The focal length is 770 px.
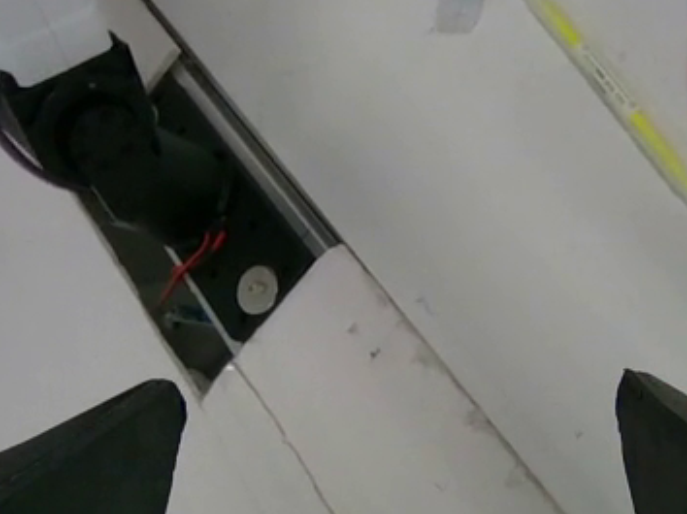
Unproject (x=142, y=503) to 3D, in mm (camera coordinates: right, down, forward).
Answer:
(-34, 42, 131)

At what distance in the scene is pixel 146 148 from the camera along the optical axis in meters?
0.413

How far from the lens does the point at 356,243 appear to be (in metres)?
0.425

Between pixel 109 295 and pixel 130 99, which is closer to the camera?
pixel 130 99

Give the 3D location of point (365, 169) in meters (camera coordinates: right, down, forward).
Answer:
(0.013, -0.048, 0.432)

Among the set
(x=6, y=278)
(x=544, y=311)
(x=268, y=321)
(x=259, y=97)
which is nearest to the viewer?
(x=544, y=311)

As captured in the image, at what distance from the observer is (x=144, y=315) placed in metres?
0.511

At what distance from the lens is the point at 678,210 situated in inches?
12.77

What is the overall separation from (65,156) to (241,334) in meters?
0.138

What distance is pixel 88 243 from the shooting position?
561 mm

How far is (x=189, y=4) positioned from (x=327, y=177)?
0.196 metres

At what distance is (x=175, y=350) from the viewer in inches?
19.40

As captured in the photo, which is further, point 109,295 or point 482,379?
point 109,295

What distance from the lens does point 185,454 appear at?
18.22 inches

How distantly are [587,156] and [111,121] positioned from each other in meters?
0.231

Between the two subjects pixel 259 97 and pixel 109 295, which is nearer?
pixel 259 97

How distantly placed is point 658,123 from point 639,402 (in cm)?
24.3

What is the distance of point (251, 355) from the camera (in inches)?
17.65

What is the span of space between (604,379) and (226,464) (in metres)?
0.225

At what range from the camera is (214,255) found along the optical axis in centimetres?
48.2

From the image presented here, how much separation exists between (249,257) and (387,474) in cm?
15.8

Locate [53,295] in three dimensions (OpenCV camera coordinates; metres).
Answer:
(-0.207, 0.029, 0.572)

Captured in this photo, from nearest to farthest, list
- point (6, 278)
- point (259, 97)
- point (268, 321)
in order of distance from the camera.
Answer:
point (268, 321) < point (259, 97) < point (6, 278)
